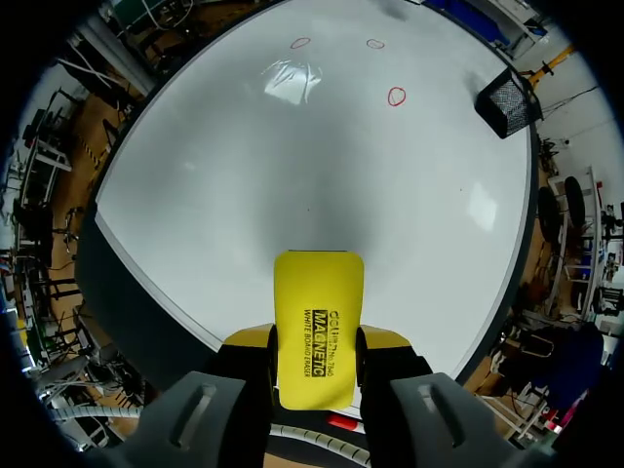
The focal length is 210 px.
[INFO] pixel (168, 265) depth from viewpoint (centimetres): 18
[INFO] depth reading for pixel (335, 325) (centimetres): 10
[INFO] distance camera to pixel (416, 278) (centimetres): 19
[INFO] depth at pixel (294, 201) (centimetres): 18
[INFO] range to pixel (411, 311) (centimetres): 19
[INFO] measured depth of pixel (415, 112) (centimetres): 19
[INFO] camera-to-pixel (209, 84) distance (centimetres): 19
